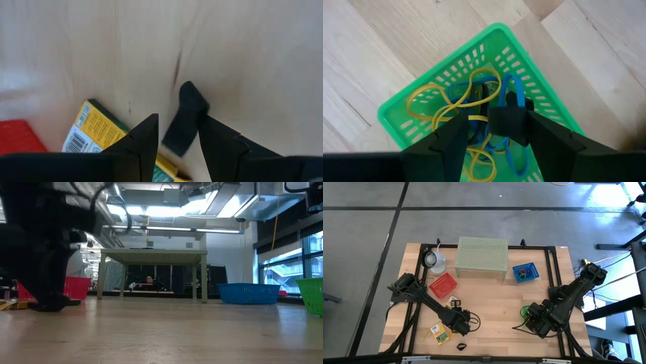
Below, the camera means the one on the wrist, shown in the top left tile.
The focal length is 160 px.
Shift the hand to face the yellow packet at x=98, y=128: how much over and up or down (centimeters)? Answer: Left 6.5cm / down 2.1cm.
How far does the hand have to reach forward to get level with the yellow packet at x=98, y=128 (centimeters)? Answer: 2.4cm.
